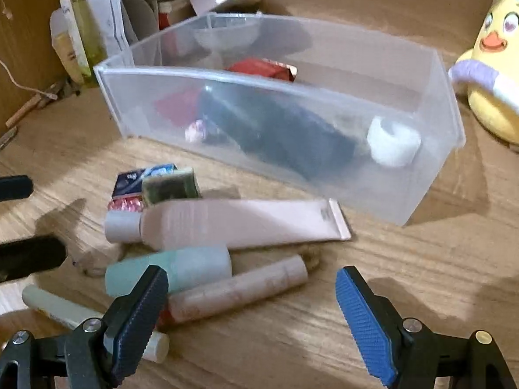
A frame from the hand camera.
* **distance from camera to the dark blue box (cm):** 18.8
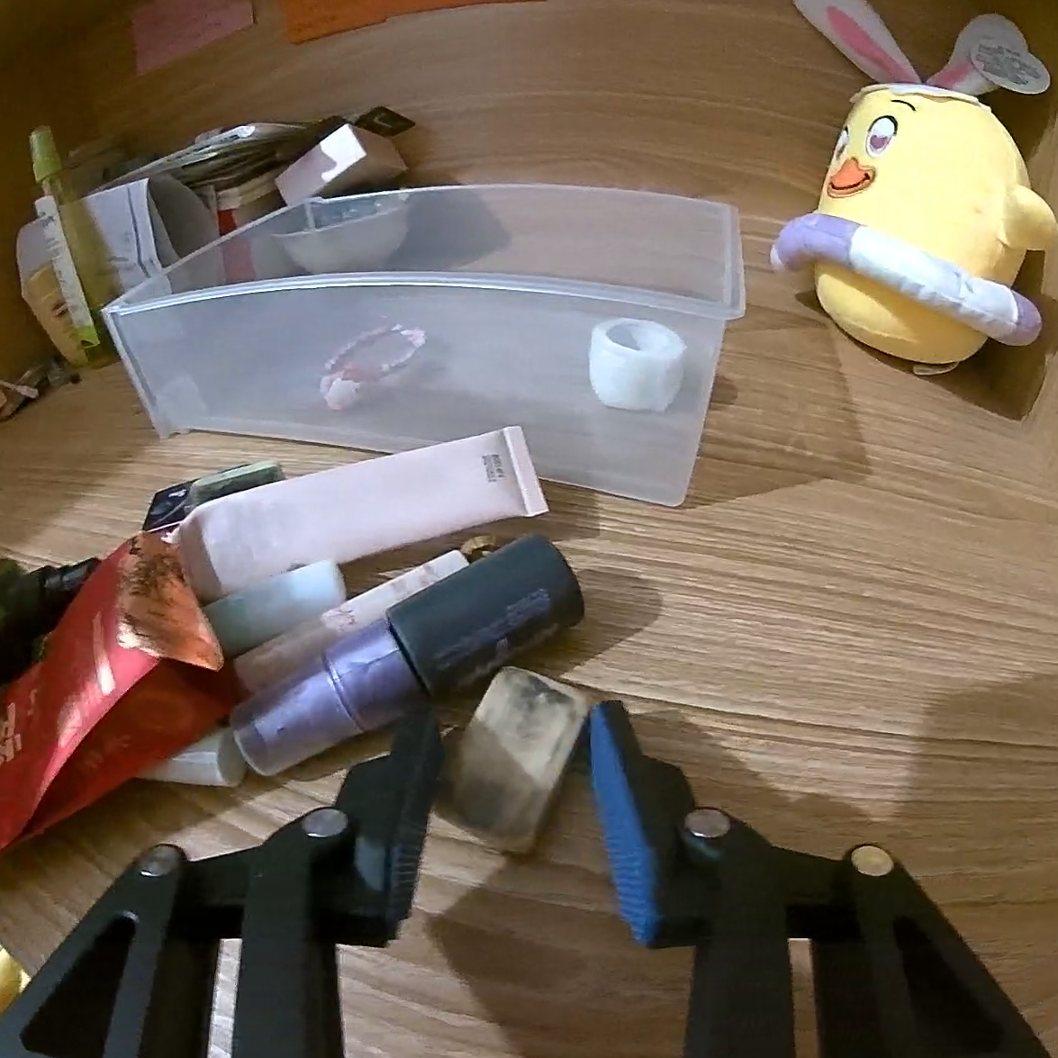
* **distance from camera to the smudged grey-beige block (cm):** 11.3
